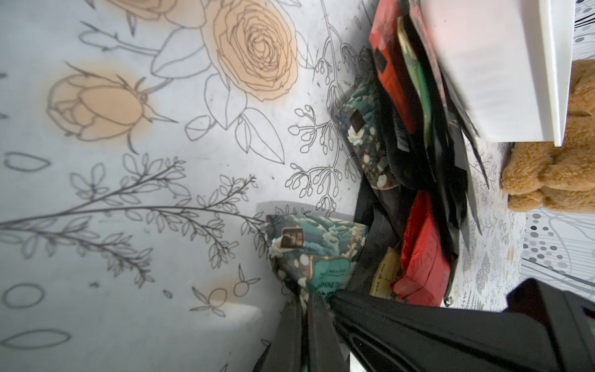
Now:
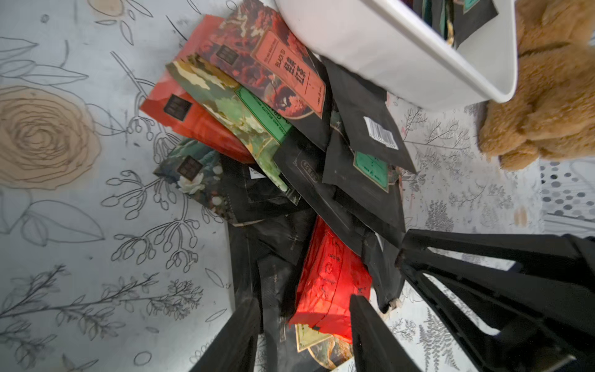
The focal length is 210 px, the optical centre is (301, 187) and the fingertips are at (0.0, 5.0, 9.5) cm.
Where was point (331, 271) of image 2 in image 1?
[431, 249]
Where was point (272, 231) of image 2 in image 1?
[390, 202]
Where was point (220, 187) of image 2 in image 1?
[371, 148]
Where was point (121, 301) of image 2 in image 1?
[285, 227]
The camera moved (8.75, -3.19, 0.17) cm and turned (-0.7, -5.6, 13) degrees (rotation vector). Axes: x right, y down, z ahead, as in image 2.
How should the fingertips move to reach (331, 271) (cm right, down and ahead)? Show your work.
In image 1: (431, 249)
Lens distortion: small
Corrected for the turn = (431, 249) rotated by (0.7, 5.6, -13) degrees = (472, 215)
Parallax in x = 472 − 331 = 141 px
Pixels from centre = 472 − 301 = 171 px
Depth = (focal length × move right − pixels from centre × move ahead) ÷ parallax = (210 × 8.75 − 171 × 0.17) ÷ 141 = (1837.5 − 29.07) ÷ 141 = 1808.43 ÷ 141 = 12.8 cm
Right of the camera ≈ 1.9 cm
Down from the camera ≈ 4.8 cm
From the fingertips = (right, down, depth) − fingertips = (1.9, 4.8, 12.8) − (0.0, 5.0, 9.5) = (1.9, -0.2, 3.3) cm
Between the fingers? no
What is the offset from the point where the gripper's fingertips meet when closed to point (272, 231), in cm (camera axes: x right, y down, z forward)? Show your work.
In image 1: (390, 202)
Lens distortion: small
Corrected for the turn = (390, 202) rotated by (0.7, 5.6, -13) degrees = (416, 176)
Parallax in x = 416 − 272 = 144 px
Pixels from centre = 416 − 301 = 115 px
Depth = (focal length × move right − pixels from centre × move ahead) ÷ parallax = (210 × 8.75 − 115 × 0.17) ÷ 144 = (1837.5 − 19.55) ÷ 144 = 1817.95 ÷ 144 = 12.6 cm
Right of the camera = (x − centre x) × depth ÷ focal length = (272 − 301) × 12.6 ÷ 210 = -1.7 cm
Down from the camera = (y − centre y) × depth ÷ focal length = (231 − 187) × 12.6 ÷ 210 = 2.6 cm
From the fingertips = (right, down, depth) − fingertips = (-1.7, 2.6, 12.6) − (0.0, 5.0, 9.5) = (-1.7, -2.4, 3.1) cm
Between the fingers? no
